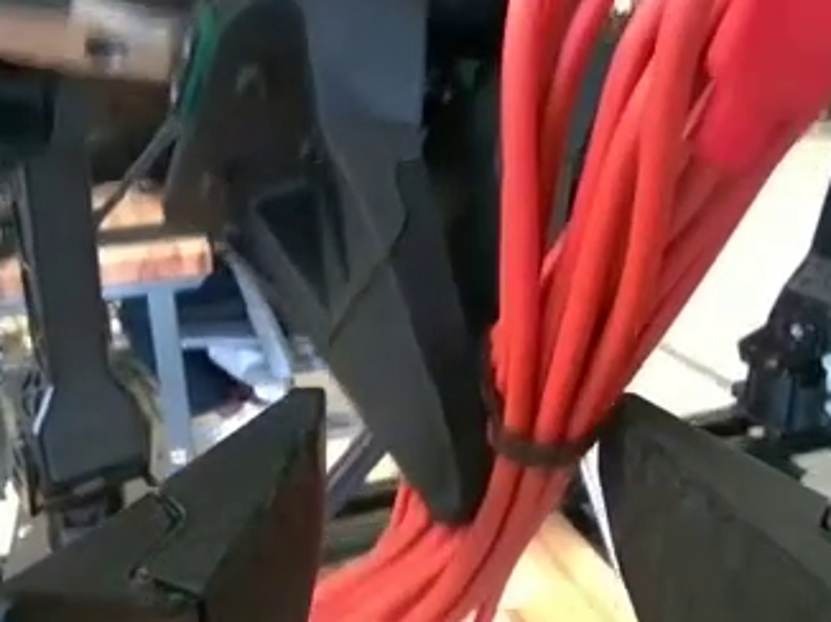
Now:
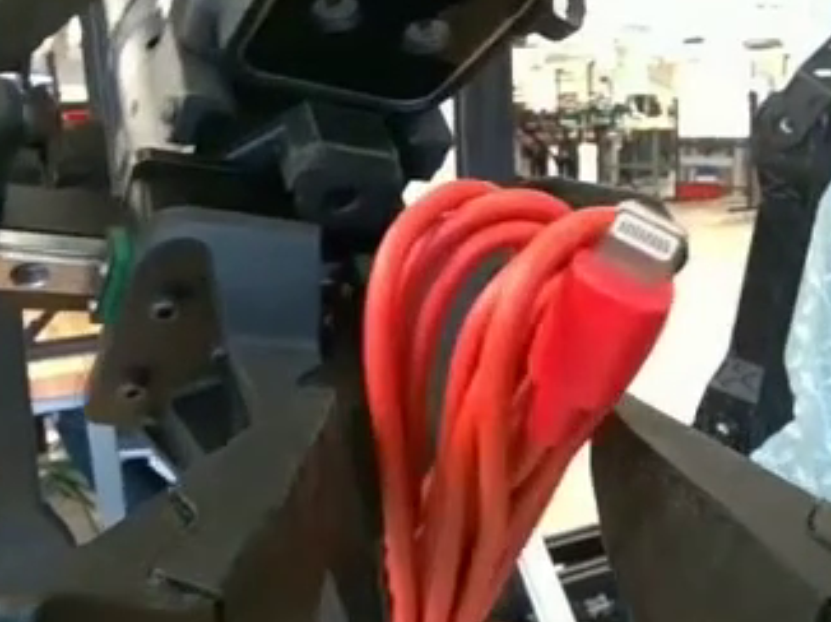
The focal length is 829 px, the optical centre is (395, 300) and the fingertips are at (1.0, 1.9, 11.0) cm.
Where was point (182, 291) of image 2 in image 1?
[271, 70]
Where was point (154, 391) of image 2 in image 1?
[238, 188]
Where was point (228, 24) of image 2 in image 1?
out of view
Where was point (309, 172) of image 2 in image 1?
out of view
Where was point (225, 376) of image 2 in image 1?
[313, 171]
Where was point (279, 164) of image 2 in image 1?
out of view
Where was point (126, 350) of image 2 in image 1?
[208, 140]
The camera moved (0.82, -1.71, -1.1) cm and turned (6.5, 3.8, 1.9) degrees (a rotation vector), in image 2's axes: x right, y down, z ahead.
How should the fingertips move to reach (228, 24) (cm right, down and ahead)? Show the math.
Same point in image 1: out of view, so can't triangulate
Depth: about 15.1 cm
Right of the camera = (x - centre x) * depth / focal length = (228 - 395) * 15.1 / 829 = -3.0 cm
Down from the camera = (y - centre y) * depth / focal length = (24 - 300) * 15.1 / 829 = -5.0 cm
From the fingertips = (right, down, depth) - fingertips = (-3.0, -5.0, 15.1) - (1.0, 1.9, 11.0) = (-4.0, -6.9, 4.1) cm
Would closing now pinch that exact spot? no
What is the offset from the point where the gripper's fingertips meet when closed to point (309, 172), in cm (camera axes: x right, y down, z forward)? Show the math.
Same point in image 1: out of view, so can't triangulate
Depth: about 15.6 cm
Right of the camera = (x - centre x) * depth / focal length = (309 - 395) * 15.6 / 829 = -1.6 cm
Down from the camera = (y - centre y) * depth / focal length = (172 - 300) * 15.6 / 829 = -2.4 cm
From the fingertips = (right, down, depth) - fingertips = (-1.6, -2.4, 15.6) - (1.0, 1.9, 11.0) = (-2.6, -4.3, 4.6) cm
Would closing now pinch that exact spot? no
